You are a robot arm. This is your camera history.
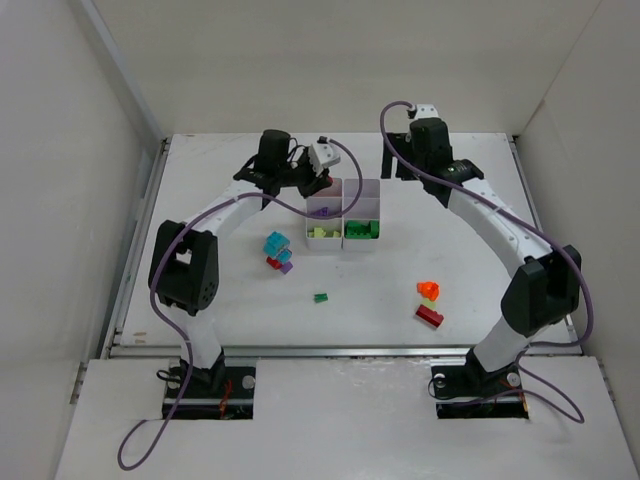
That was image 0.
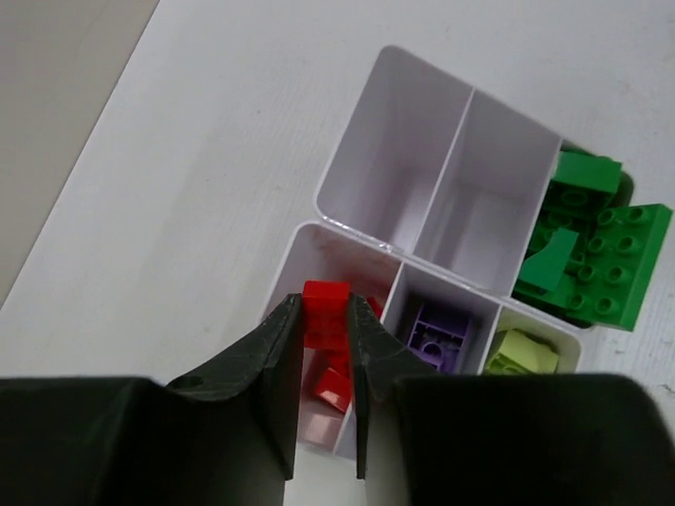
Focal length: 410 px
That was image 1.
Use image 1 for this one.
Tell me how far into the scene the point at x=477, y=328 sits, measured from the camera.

Approximately 23.6 centimetres

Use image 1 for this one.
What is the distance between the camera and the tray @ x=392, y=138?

Approximately 26.4 centimetres

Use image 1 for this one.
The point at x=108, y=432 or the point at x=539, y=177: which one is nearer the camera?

The point at x=108, y=432

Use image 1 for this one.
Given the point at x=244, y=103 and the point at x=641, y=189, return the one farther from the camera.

The point at x=244, y=103

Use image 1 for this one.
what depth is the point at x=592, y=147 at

Approximately 30.2 centimetres

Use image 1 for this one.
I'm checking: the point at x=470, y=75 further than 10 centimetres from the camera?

Yep

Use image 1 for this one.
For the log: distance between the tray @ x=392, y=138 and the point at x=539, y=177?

Approximately 9.1 centimetres

